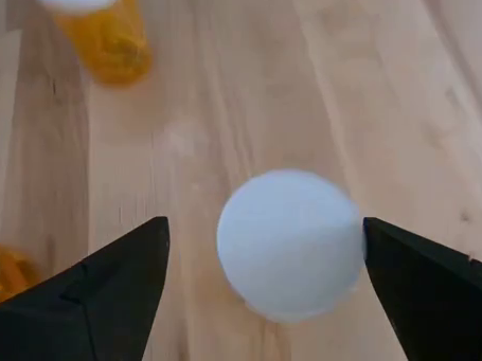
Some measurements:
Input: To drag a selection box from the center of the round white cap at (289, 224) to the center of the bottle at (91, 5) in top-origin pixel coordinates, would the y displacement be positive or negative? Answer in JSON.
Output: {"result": "negative"}
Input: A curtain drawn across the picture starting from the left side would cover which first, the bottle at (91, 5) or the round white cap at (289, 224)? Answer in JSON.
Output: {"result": "the bottle"}
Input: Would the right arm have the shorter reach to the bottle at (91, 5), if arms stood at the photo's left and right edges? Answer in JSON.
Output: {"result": "no"}
